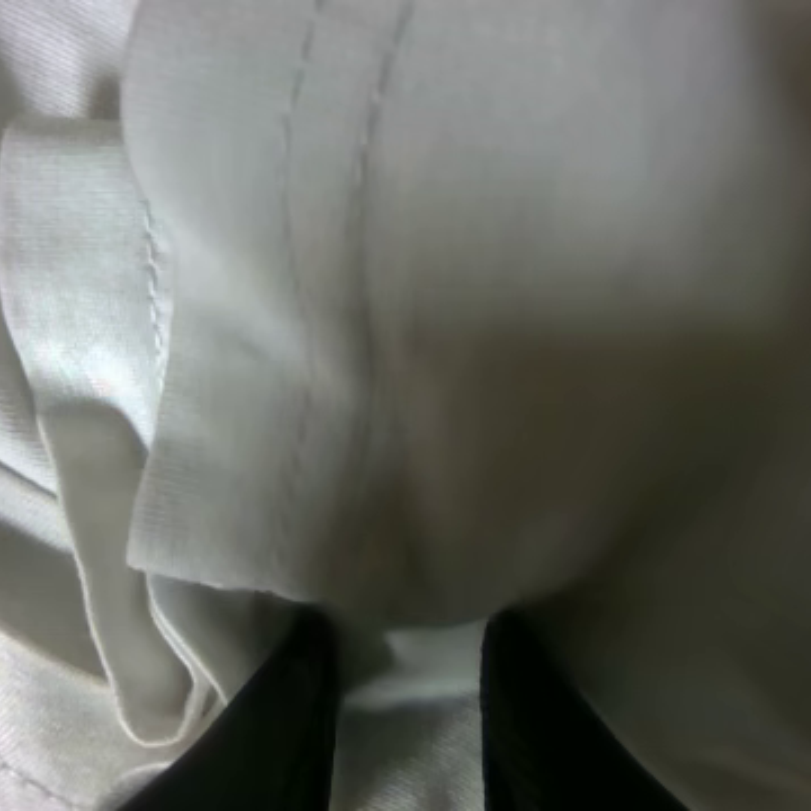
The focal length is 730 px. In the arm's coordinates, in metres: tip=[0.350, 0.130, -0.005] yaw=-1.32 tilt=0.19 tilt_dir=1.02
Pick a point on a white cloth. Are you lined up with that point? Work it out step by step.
White cloth: at (600, 302)
Spot straight below the gripper: (409, 666)
Gap right in the image ≈ 0.020 m
Gap up in the image ≈ 0.047 m
Image right, in the arm's axes = (cos(yaw), sin(yaw)) = (cos(-1.32), sin(-1.32)) = (0.248, -0.969)
Image up, in the arm's axes = (-sin(yaw), cos(yaw)) = (0.969, 0.248)
Move = gap right * image right + gap up * image up = 0.020 * (0.248, -0.969) + 0.047 * (0.969, 0.248) = (0.051, -0.008) m
New position = tip + move = (0.350, 0.130) + (0.051, -0.008) = (0.401, 0.122) m
Distance to move = sqrt(0.051^2 + (-0.008)^2) = 0.052 m
Lined up (within 0.02 m)? 0.052 >= 0.02, so no
